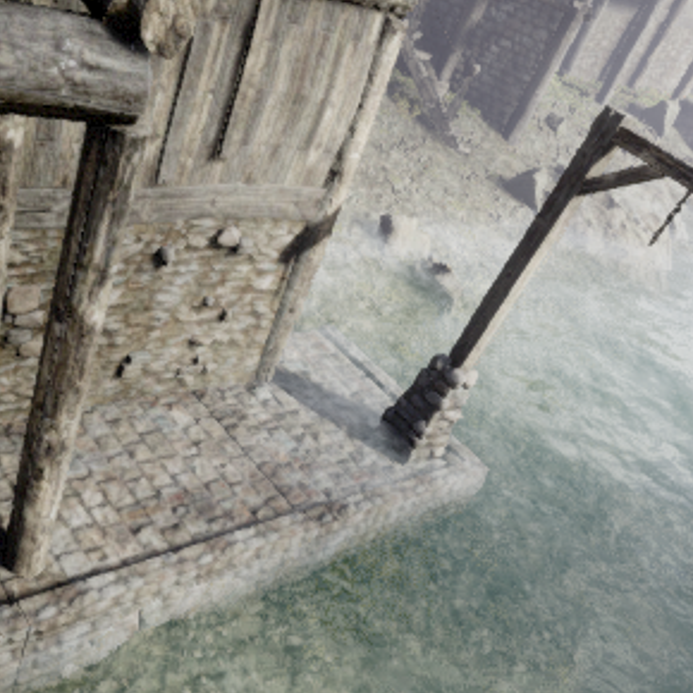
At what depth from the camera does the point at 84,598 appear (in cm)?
703

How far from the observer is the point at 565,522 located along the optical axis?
44.8 ft

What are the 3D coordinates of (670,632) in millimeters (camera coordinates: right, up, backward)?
(4966, -4545, -12496)

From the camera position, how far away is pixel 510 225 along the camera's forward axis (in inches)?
857

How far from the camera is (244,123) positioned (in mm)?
8689

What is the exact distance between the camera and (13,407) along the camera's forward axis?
874 centimetres

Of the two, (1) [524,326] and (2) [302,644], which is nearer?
(2) [302,644]

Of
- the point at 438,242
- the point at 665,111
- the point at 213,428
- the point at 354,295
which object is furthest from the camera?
the point at 665,111

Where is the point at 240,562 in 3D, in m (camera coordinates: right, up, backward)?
(-1.25, -2.56, -8.67)

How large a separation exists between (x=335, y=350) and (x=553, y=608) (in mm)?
5500

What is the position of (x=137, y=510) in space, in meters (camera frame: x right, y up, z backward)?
(-2.45, -1.92, -8.52)

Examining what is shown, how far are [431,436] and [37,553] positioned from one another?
6488 mm

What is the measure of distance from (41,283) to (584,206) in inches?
731

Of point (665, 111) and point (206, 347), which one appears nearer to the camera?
point (206, 347)

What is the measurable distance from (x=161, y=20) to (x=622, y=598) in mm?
11255

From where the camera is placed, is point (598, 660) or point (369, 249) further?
point (369, 249)

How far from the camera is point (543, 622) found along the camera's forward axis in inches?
451

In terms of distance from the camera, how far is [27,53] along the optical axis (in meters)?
4.39

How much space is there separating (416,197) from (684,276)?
9419 mm

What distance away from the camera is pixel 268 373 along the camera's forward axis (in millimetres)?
11985

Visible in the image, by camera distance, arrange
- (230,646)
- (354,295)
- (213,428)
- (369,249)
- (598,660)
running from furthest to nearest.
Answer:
(369,249) → (354,295) → (598,660) → (213,428) → (230,646)

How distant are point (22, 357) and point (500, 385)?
10.3 m

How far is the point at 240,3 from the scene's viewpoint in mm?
7924
